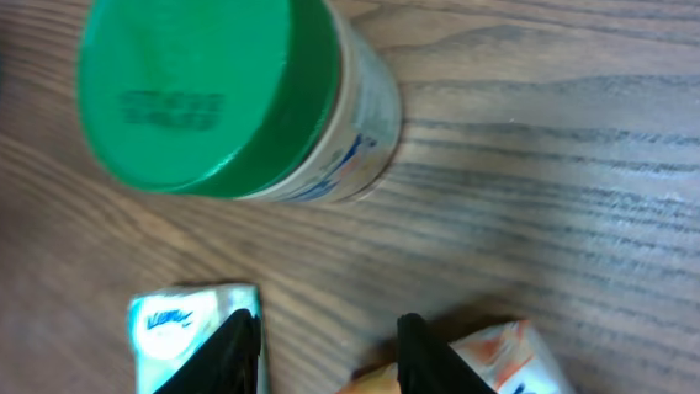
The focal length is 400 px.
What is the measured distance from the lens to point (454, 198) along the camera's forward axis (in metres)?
0.147

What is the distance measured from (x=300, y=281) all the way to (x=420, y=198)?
0.062 meters

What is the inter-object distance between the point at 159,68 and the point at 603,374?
0.155 meters

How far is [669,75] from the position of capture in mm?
124

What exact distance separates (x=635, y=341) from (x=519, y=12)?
114 mm

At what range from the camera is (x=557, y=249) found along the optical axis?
13.4cm

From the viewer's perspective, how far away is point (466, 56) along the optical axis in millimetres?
147

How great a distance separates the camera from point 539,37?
0.453 ft

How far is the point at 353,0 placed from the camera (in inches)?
6.54

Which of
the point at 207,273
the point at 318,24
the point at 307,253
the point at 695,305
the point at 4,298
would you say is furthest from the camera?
the point at 4,298

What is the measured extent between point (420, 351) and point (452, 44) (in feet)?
0.380

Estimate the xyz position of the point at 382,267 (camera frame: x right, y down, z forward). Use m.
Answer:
(0.013, 0.027, 0.157)

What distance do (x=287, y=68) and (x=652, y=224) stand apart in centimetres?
11.9

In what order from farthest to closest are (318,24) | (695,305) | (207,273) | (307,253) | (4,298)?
(4,298)
(207,273)
(307,253)
(695,305)
(318,24)

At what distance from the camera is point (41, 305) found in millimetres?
240

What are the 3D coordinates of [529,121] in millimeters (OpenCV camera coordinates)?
(62, -26, 138)

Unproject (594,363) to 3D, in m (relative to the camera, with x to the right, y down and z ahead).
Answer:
(0.077, 0.053, 0.129)

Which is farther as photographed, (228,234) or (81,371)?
(81,371)

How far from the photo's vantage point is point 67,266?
232mm

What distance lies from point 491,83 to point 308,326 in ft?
0.392

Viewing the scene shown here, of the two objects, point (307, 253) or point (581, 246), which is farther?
point (307, 253)

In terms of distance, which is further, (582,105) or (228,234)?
(228,234)

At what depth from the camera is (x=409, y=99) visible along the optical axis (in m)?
0.155
